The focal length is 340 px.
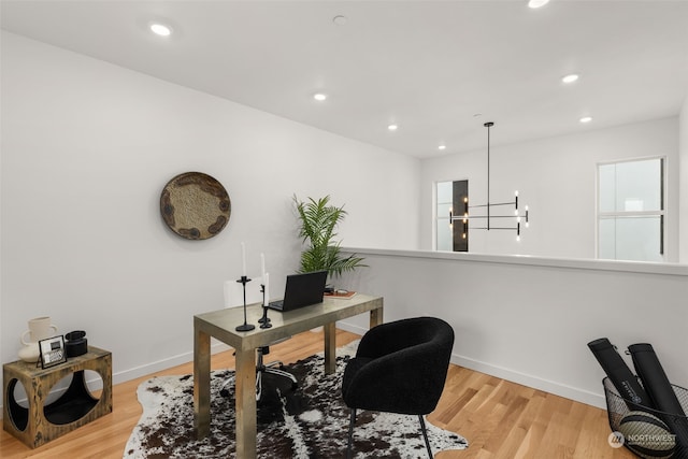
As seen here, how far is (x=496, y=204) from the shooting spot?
5039 millimetres

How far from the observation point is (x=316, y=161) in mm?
4418

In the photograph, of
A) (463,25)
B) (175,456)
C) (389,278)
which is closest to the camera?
(175,456)

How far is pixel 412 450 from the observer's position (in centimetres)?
188

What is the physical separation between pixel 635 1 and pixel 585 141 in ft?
10.1

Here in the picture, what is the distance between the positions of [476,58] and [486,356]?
242cm

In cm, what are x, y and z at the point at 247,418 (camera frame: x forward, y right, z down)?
(172, -49, 96)

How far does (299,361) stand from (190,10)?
9.18ft

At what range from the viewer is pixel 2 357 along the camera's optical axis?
225cm

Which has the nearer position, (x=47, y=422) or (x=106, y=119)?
(x=47, y=422)

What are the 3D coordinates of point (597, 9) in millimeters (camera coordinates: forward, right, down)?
(2035, 1514, -1318)

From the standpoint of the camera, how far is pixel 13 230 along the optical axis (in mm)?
2287

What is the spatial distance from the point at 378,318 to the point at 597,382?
1.56 meters

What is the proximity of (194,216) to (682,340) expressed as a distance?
12.1 ft

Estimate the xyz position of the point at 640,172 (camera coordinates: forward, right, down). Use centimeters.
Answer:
(439, 382, -74)

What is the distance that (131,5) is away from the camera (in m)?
2.02

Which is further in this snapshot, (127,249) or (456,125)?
(456,125)

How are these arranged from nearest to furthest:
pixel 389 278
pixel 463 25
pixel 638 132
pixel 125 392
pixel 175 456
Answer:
pixel 175 456 → pixel 463 25 → pixel 125 392 → pixel 389 278 → pixel 638 132

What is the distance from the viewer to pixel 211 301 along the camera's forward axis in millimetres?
3344

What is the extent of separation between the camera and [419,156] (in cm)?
618

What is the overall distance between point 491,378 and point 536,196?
330 cm

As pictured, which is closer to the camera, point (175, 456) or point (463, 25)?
point (175, 456)

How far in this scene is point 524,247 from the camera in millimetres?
5195
